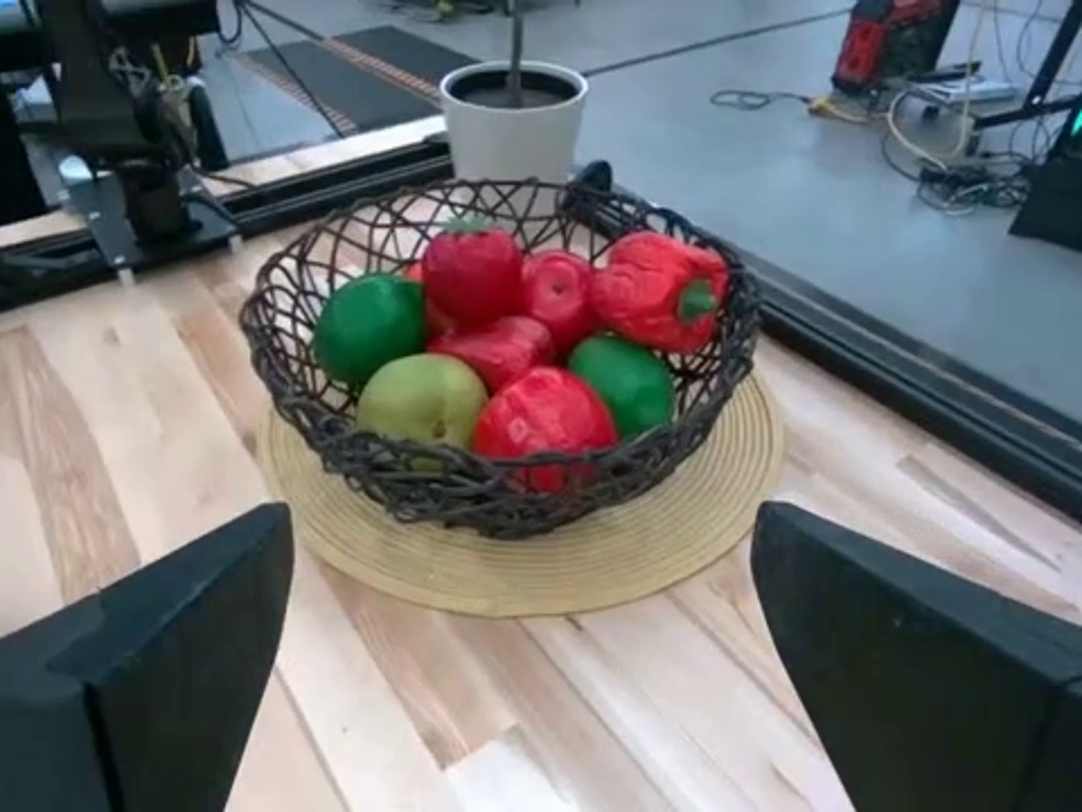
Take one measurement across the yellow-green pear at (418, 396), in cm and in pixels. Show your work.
Real span: about 7.1 cm
Edges: (364, 390), (483, 405)
Span in pixels = sqrt((483 - 364)^2 + (405 - 390)^2) = 120 px
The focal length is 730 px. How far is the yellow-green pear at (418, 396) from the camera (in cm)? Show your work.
Distance = focal length * real span / span in pixels = 730 * 7.1 / 120 = 43.2 cm
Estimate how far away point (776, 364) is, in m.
0.567
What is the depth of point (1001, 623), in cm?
6.7
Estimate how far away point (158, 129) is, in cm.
62.6
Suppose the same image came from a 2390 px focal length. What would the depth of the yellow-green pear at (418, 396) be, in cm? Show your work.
Distance = focal length * real span / span in pixels = 2390 * 7.1 / 120 = 141.4 cm
